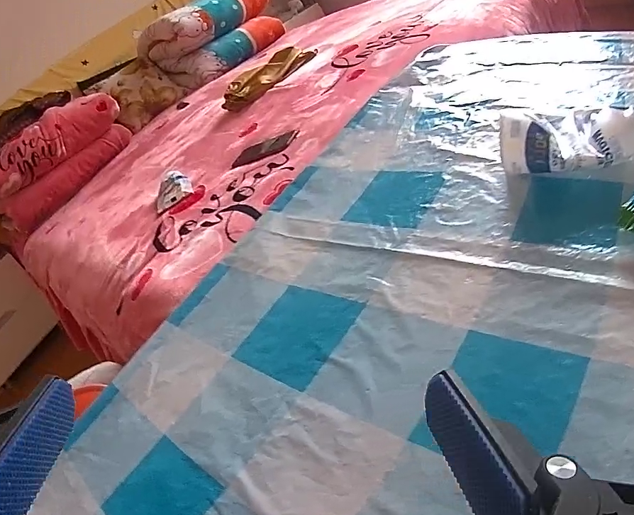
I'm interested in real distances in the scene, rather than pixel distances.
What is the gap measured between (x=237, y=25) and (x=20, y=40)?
3.933 feet

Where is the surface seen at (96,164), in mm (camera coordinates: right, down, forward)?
(-897, -387, 1603)

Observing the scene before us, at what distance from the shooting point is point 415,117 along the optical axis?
0.343m

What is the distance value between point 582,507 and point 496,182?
213mm

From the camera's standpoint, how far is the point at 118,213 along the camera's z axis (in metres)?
1.002

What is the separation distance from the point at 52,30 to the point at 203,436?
8.323 ft

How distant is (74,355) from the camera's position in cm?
152.3

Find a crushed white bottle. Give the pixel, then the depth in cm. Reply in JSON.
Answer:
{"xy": [563, 142], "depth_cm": 20.6}

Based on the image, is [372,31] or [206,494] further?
[372,31]

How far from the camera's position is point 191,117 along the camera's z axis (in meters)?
1.420

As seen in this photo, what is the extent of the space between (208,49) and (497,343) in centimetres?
209.5

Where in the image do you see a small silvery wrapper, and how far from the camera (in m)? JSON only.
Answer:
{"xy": [176, 192], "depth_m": 0.833}

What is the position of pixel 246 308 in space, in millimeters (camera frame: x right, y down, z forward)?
(-42, 30, 256)

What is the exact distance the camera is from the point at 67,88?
6.163 feet

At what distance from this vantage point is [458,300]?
19.5 centimetres

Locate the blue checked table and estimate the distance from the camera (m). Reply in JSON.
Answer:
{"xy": [357, 426], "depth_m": 0.169}

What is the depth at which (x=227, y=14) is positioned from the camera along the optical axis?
1.893 meters

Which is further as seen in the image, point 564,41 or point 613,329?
point 564,41

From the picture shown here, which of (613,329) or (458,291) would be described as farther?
(458,291)

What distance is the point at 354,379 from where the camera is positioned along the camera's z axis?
0.617ft
